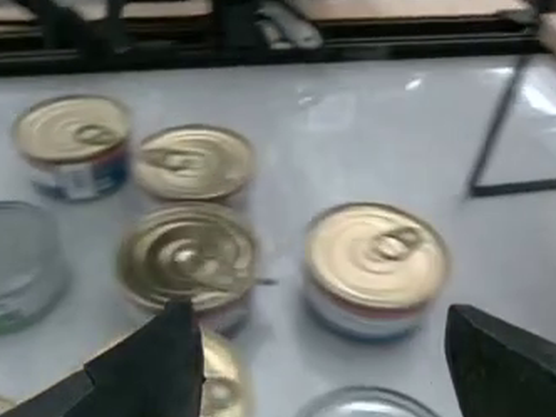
If I'm looking through this camera, how far away is the surface at (431, 258)? Roughly is fine. Write numbers in words.
thirty-two centimetres

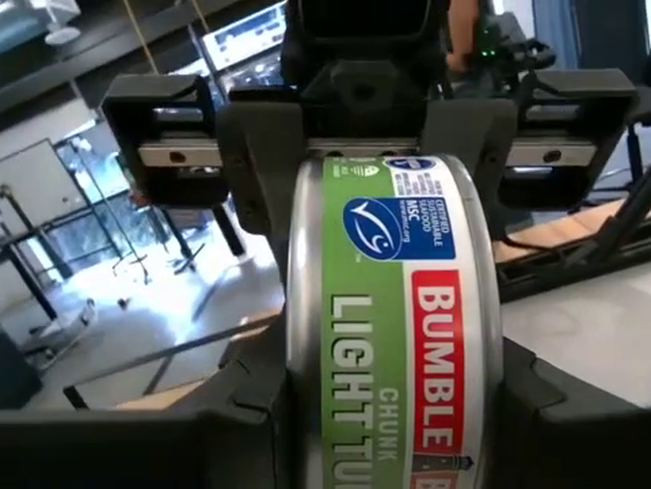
If I'm looking through this camera, how far away is the surface at (320, 132)? Roughly is fine. Write numbers in words.
sixteen centimetres

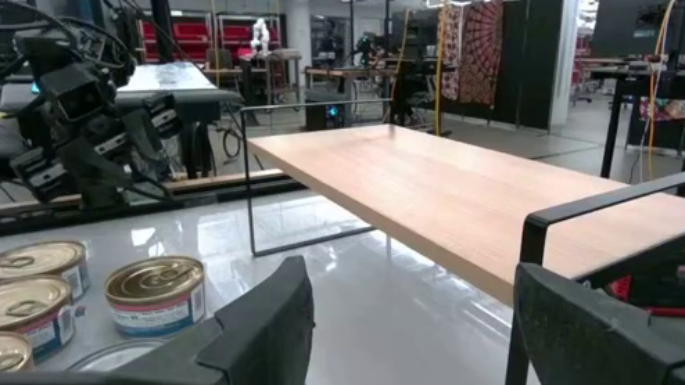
If I'm looking through this camera, how far away is the surface at (655, 328)? Roughly is fine. Write numbers in words.
six centimetres

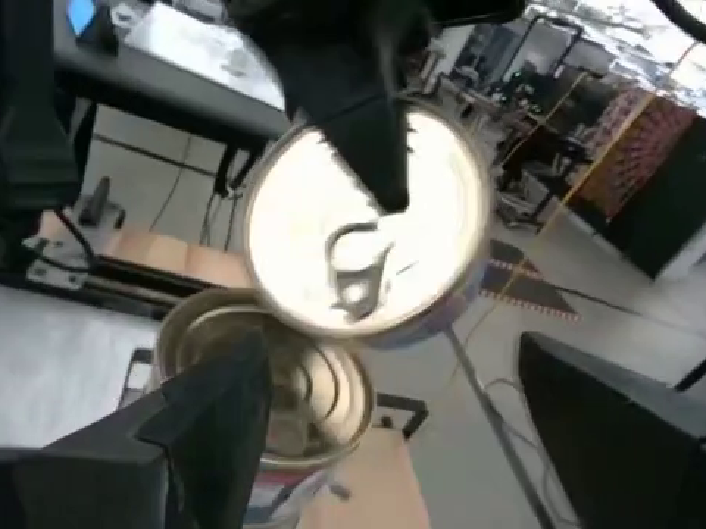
If I'm looking through this camera, how far away is the surface at (503, 260)? Roughly is fine. Write numbers in words.
three hundred eighty-four centimetres

